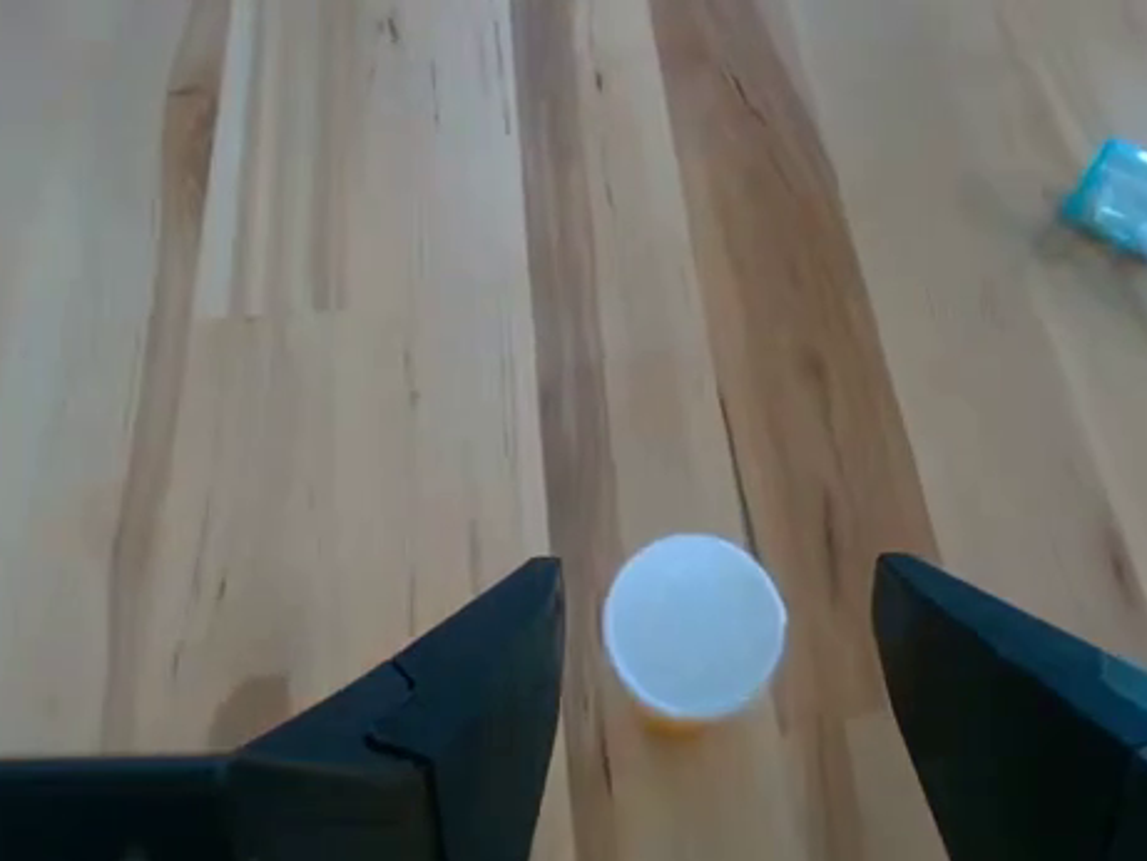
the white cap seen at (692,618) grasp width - 0.026 m
